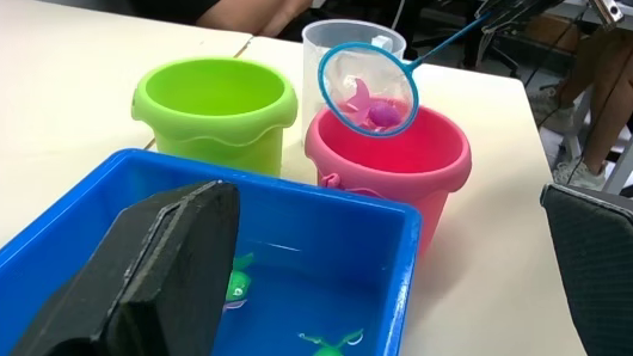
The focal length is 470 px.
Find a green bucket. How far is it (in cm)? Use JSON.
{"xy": [219, 105], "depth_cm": 38.8}
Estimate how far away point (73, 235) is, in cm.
25.2
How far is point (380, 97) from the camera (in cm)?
34.1
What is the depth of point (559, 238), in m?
0.094
